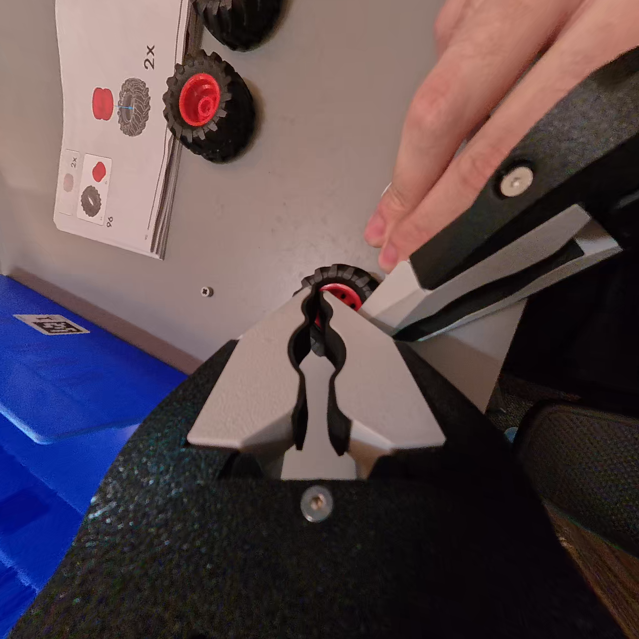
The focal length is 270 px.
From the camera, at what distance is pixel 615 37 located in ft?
0.177

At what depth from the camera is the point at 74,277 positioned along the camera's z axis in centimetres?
24.7

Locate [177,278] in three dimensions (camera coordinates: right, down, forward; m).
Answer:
(-0.112, -0.032, 0.212)

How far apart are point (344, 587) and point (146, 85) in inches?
11.67

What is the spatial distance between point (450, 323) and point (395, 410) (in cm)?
7.5

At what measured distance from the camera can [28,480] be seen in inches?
10.69

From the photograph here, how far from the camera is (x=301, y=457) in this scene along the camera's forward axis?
19.1cm

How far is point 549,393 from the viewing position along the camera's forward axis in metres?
0.308

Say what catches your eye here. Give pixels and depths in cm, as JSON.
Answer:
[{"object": "grey counter", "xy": [294, 155], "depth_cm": 17.6}, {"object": "blue plastic bin", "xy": [52, 397], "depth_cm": 13.3}, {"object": "open white paper instruction booklet", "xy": [114, 120], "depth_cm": 21.3}, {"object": "red plastic hub", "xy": [207, 107], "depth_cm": 17.8}]

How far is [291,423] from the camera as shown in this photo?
0.227 feet

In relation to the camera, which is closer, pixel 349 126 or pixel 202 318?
pixel 349 126

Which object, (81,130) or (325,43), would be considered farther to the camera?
(81,130)

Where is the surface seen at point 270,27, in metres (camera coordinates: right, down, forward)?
(-0.032, -0.190, 0.174)

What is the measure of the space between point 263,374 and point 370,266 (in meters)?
0.109

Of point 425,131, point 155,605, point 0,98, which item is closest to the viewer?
point 155,605

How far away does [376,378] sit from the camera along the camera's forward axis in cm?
8.2

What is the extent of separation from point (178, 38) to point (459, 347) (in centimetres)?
27.6

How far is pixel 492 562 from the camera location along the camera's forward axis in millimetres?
43
